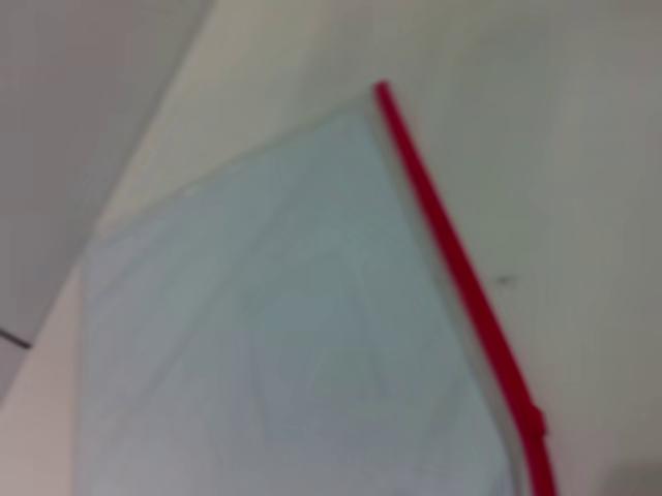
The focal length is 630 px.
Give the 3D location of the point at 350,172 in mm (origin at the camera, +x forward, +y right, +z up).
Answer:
(352, 15, 44)

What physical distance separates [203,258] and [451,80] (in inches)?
6.86

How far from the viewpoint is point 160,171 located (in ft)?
1.43

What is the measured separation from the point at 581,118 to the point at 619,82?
26 millimetres

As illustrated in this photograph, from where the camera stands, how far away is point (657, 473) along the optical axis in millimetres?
207

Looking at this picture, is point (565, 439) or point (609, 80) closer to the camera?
point (565, 439)

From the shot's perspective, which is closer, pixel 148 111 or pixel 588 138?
pixel 588 138

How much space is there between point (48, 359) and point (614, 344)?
0.31 metres

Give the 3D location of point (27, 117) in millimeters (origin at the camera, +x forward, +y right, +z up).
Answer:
(392, -183, 82)

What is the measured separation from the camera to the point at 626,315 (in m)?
0.24

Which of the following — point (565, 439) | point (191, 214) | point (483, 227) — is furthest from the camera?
point (191, 214)

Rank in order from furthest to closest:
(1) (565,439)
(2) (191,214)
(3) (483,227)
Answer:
1. (2) (191,214)
2. (3) (483,227)
3. (1) (565,439)

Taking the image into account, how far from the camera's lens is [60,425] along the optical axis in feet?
1.13

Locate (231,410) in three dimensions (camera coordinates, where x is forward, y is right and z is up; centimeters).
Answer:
(29.6, -4.4, -7.5)

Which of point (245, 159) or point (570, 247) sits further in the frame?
point (245, 159)

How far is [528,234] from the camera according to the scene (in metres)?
0.28

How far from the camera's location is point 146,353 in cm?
34.3

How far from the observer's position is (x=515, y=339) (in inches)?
10.02

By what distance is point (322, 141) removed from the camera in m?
0.38

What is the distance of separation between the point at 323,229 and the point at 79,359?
0.532 ft

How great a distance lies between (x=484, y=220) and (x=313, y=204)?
0.10 meters

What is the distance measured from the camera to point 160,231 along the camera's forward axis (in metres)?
0.40

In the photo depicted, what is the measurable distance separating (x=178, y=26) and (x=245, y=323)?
293 millimetres
